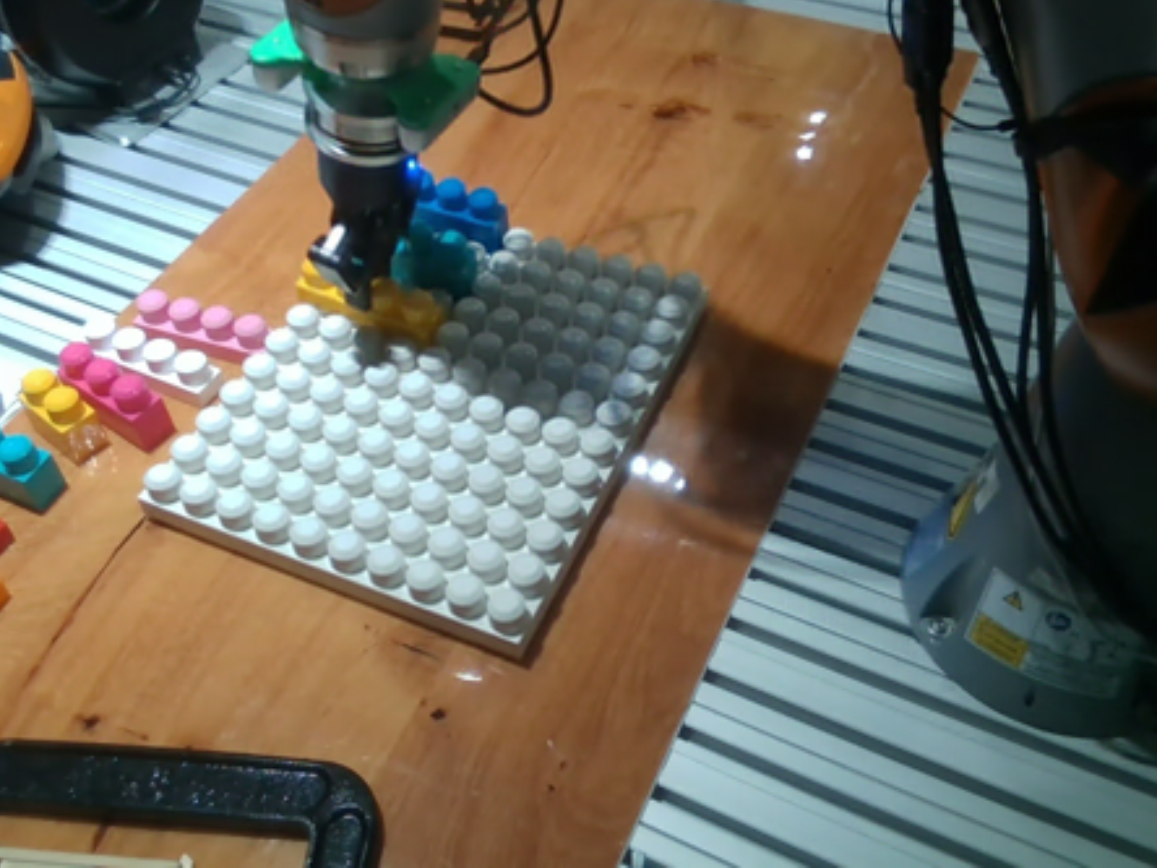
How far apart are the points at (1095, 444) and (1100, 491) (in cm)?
2.6
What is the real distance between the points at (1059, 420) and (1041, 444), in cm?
1.7
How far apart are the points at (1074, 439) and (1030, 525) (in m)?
0.056
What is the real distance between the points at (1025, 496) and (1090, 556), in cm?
4.7
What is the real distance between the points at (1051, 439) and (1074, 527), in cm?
5.1
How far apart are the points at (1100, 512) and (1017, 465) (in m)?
0.053
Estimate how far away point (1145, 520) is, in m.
0.652
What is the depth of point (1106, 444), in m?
0.664
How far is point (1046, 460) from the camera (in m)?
0.680
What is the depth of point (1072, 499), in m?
0.668
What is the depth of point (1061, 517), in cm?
67.2
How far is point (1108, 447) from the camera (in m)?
0.663
